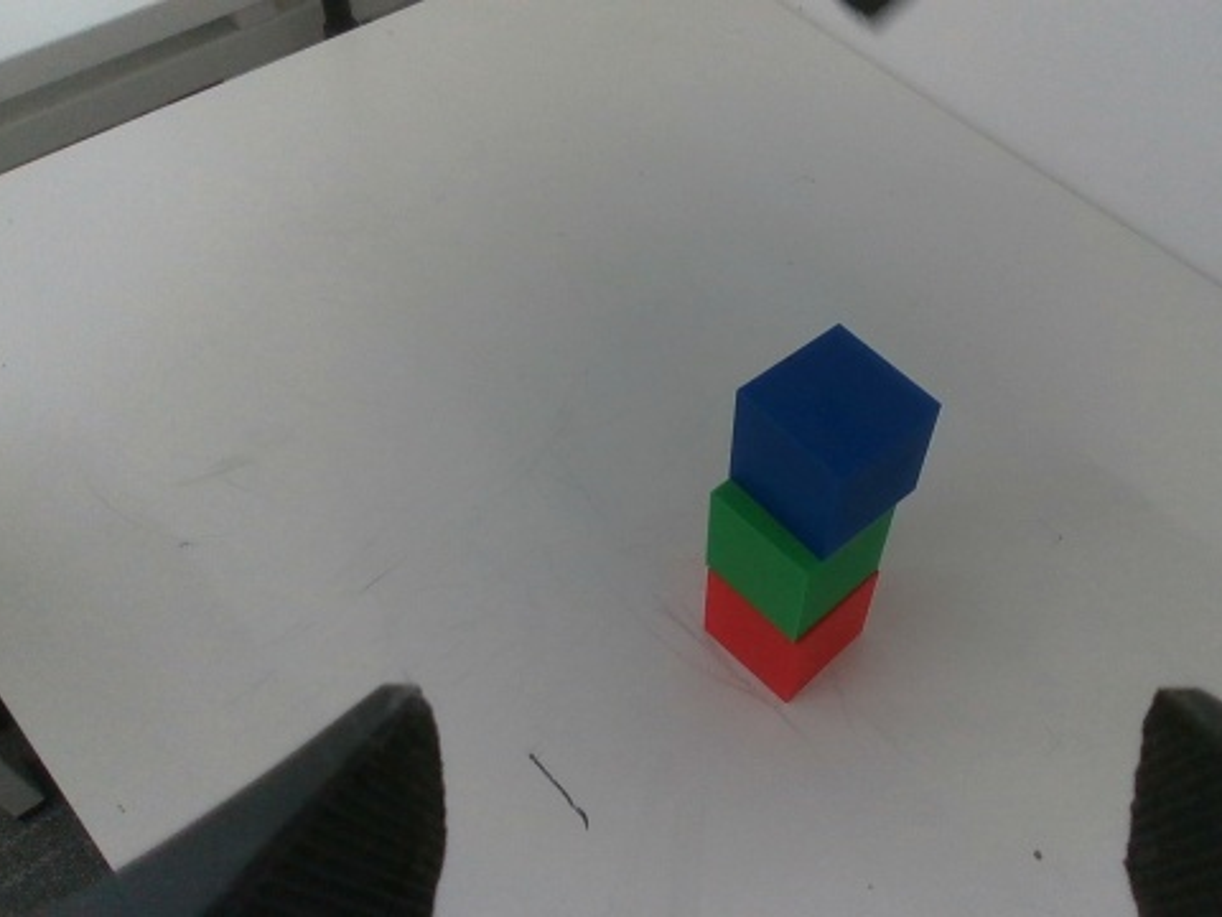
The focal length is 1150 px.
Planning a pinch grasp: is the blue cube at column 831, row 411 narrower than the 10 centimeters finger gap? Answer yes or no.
yes

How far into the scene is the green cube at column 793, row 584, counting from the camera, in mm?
approx. 416 millimeters

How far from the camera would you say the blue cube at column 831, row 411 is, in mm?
approx. 383 millimeters

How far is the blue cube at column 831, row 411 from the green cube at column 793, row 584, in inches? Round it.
approx. 3 inches

